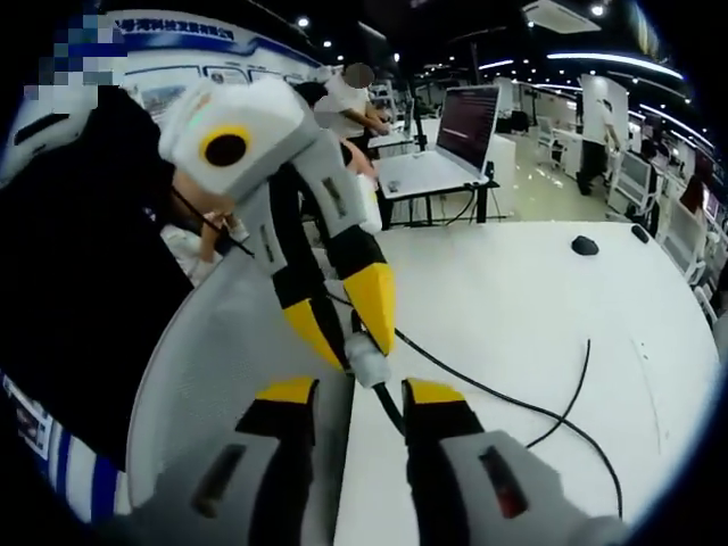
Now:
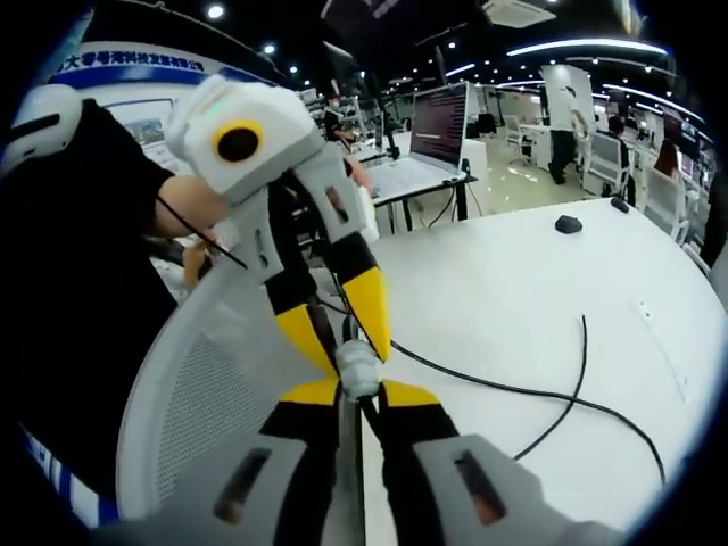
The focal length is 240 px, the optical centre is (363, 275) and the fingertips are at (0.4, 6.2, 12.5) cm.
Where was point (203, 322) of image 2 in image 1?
[215, 308]
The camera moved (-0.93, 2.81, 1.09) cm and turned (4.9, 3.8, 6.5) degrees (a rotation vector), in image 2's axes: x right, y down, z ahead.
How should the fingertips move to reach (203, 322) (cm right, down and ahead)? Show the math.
In image 1: (215, 308)
Lens distortion: large, but it mostly cancels out here
With the camera's turn undone = (215, 308) rotated by (-4.9, -3.8, -6.5) degrees = (195, 350)
Disparity in y = 350 - 322 = 28 px
Pixels from centre = 350 - 275 = 75 px
Depth = (focal length × move down - pixels from centre × move ahead) / disparity = (240 × 2.81 - 75 × 1.09) / 28 = (674.4 - 81.75) / 28 = 592.65 / 28 = 21.2 cm
Right of the camera ≈ -17.1 cm
Down from the camera ≈ 5.0 cm
Offset = (right, down, depth) - fingertips = (-17.1, 5.0, 21.2) - (0.4, 6.2, 12.5) = (-17.5, -1.2, 8.7) cm
Between the fingers? no
